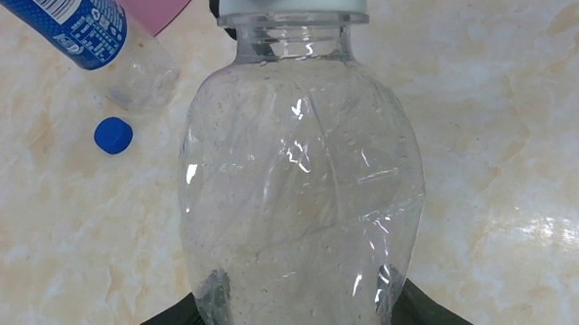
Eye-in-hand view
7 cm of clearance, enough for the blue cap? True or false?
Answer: true
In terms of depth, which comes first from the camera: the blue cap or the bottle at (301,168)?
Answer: the bottle
